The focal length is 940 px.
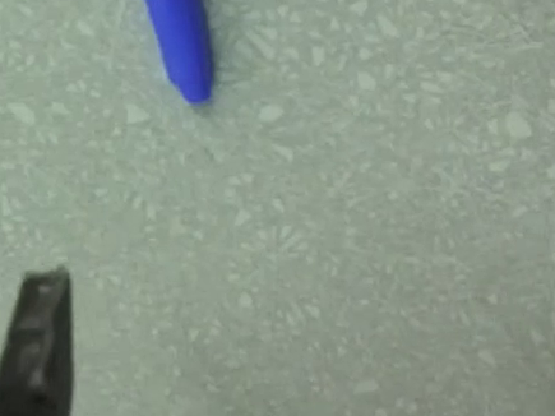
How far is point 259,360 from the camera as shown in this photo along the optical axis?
291 millimetres

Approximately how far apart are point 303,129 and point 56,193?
0.076 metres

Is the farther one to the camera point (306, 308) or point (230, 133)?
point (306, 308)

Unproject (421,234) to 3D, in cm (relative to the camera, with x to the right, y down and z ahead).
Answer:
(3.8, 0.7, 26.0)

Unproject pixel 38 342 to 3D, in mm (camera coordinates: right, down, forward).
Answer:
(-34, 19, 129)

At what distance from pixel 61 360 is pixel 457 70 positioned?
134 mm

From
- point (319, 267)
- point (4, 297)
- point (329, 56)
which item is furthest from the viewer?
point (4, 297)

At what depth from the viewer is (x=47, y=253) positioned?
0.921ft

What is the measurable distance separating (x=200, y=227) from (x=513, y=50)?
0.096 metres

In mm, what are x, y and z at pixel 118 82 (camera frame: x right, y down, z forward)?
(-43, -34, 248)

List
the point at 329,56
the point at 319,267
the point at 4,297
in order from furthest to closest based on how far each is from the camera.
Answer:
the point at 4,297 > the point at 319,267 > the point at 329,56

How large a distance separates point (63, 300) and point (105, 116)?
11.6 centimetres

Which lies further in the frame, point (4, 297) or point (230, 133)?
point (4, 297)

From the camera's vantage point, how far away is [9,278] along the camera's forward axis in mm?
287

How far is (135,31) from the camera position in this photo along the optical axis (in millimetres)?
240

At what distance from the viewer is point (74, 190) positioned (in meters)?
0.268

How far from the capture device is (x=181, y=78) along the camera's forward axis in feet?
0.784

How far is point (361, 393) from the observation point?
11.49 inches

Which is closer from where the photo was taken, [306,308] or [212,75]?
[212,75]

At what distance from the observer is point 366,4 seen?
23.0cm

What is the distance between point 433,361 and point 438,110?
8.0cm

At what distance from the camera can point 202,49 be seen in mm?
236

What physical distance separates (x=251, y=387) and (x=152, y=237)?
0.197ft
